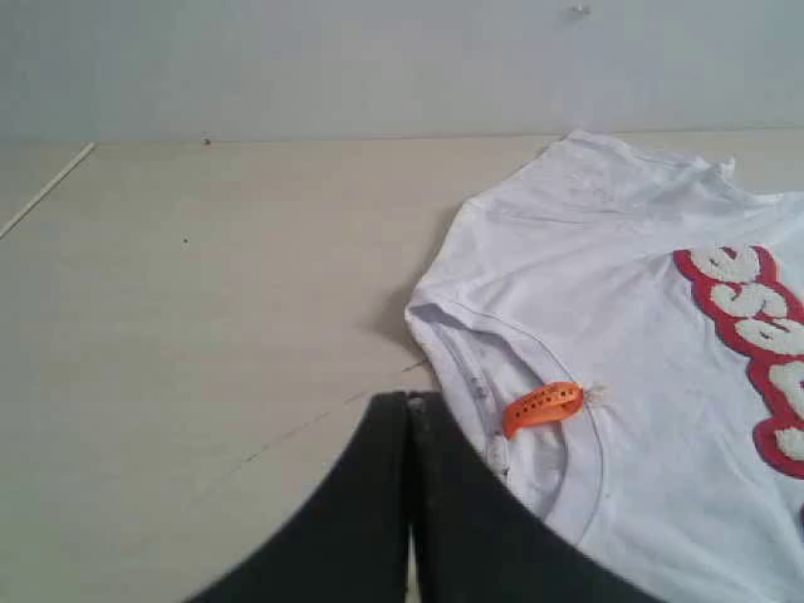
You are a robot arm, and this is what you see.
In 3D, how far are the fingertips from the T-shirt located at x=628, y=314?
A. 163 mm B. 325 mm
B.
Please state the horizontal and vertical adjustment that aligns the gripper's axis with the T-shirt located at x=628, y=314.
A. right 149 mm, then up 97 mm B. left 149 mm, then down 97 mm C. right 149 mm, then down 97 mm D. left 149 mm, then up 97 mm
C.
